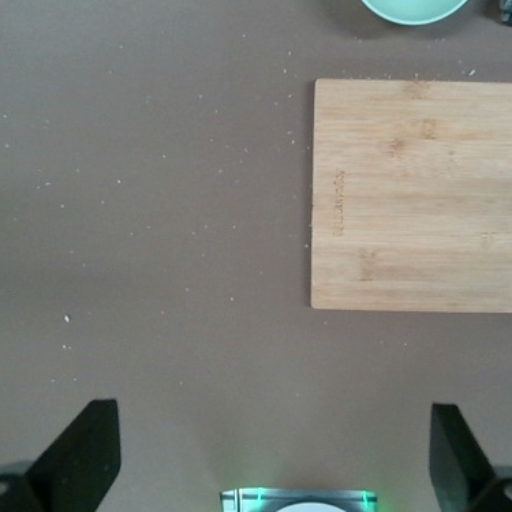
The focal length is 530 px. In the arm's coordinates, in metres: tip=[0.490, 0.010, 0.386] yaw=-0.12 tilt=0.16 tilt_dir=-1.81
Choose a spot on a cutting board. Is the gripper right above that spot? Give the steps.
Cutting board: at (430, 174)
Where the gripper would land: (307, 178)
Offset right in the image ~ 0.121 m
Offset up in the image ~ 0.007 m
Image right, in the arm's axes = (cos(yaw), sin(yaw)) = (cos(-0.12), sin(-0.12)) = (0.993, -0.120)
Image up, in the arm's axes = (-sin(yaw), cos(yaw)) = (0.120, 0.993)
Move = offset right * image right + offset up * image up = 0.121 * (0.993, -0.120) + 0.007 * (0.120, 0.993) = (0.121, -0.008) m
New position = tip + move = (0.490, 0.010) + (0.121, -0.008) = (0.611, 0.002) m
Distance to move = sqrt(0.121**2 + (-0.008)**2) = 0.121 m
Lined up (within 0.02 m)? 0.121 >= 0.02, so no
